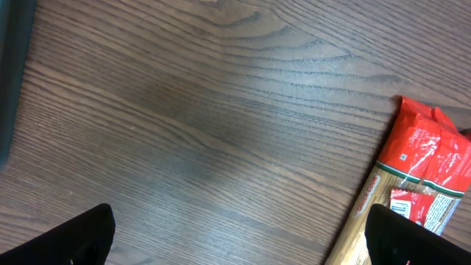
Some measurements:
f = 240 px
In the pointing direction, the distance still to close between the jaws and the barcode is 93 mm.
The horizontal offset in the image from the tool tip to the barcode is 148 mm right.
